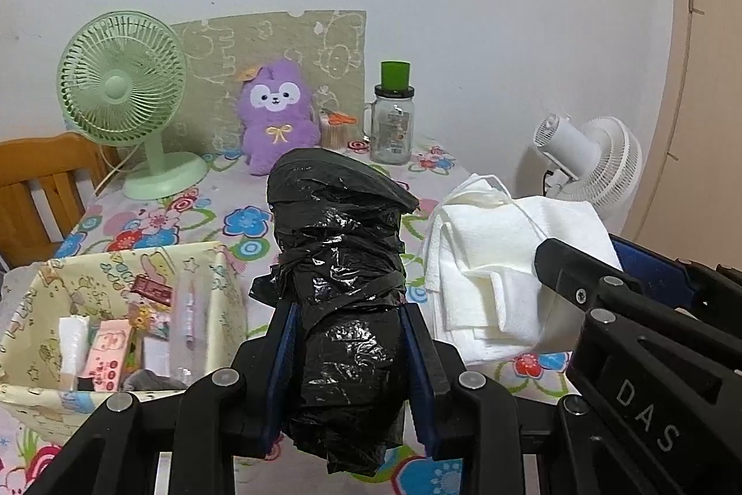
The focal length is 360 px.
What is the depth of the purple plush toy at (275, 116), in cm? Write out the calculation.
Physical size ≈ 12.6 cm
Opposite edges: (243, 123), (311, 109)
Size in the image = √((311 - 243)² + (123 - 109)²) = 69 px
Distance = focal length · physical size / size in the image = 360 · 12.6 / 69 = 65.7 cm
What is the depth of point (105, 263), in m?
0.27
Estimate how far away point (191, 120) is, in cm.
68.6
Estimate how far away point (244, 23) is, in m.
0.61
